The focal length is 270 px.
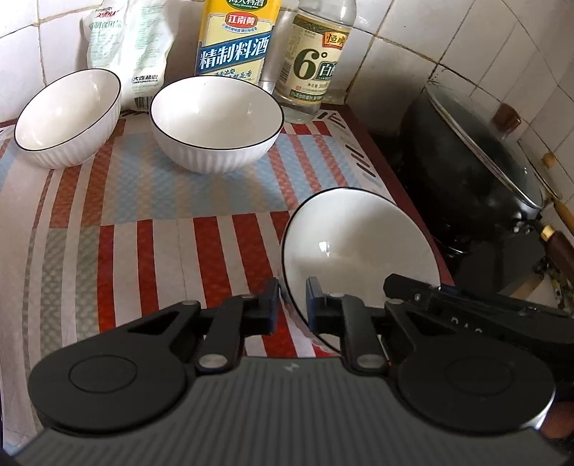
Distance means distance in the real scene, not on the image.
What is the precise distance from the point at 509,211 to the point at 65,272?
0.437 metres

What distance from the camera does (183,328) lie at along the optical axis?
7.6cm

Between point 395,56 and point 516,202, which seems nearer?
point 516,202

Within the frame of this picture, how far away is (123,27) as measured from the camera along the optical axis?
18.1 centimetres

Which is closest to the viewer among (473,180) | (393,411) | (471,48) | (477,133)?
(393,411)

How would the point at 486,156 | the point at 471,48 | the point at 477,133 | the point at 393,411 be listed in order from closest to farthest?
the point at 393,411 < the point at 486,156 < the point at 477,133 < the point at 471,48

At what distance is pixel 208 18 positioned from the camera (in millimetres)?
181

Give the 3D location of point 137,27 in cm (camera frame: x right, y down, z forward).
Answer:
(-16.0, -21.4, 18.8)

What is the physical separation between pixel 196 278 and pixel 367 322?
137 mm

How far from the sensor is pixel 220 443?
0.120ft

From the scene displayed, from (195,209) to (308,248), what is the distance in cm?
10.0

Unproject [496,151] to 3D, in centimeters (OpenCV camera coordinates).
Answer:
(27.2, -10.2, 25.8)

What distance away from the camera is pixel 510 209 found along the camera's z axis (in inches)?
9.13

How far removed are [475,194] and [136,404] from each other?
33.3 centimetres

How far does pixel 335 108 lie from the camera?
37.3cm

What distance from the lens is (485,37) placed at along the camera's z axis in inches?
11.45

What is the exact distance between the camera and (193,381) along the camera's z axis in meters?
0.054

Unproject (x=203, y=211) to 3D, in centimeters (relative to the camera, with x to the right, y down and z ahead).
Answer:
(-7.0, -1.8, 21.6)

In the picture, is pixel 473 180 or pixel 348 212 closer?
pixel 348 212

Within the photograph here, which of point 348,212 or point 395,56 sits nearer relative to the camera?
point 348,212

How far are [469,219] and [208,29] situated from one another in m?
0.356

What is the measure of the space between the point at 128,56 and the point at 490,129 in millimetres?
459

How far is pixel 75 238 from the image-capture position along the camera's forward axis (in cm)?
16.7
